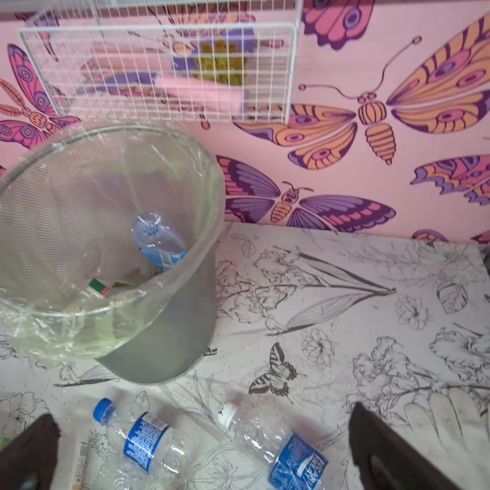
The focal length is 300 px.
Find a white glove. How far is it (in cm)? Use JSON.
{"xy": [468, 443], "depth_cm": 40.0}
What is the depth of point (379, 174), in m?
0.519
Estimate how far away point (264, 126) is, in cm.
50.1
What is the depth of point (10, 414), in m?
0.476
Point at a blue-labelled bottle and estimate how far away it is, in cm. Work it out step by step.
Position in the image: (158, 242)
Edges: (142, 252), (171, 228)
Size in pixels = √((171 − 142)² + (252 − 228)²) = 38 px
Physical size ≈ 5.3 cm
Distance = focal length × physical size ÷ size in pixels = 300 × 5.3 ÷ 38 = 41.8 cm
